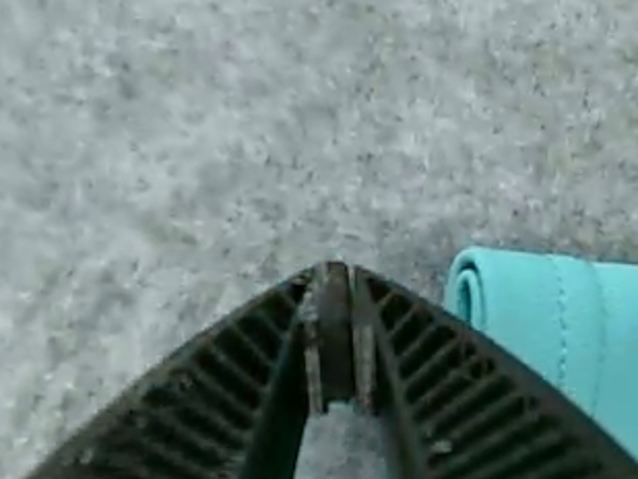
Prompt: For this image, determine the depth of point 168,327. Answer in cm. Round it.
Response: 15 centimetres

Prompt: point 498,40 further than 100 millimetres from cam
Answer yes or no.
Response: yes

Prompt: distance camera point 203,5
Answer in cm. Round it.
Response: 15 centimetres

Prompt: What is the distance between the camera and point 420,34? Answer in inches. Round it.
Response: 6 inches

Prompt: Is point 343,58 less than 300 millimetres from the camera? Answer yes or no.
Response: yes

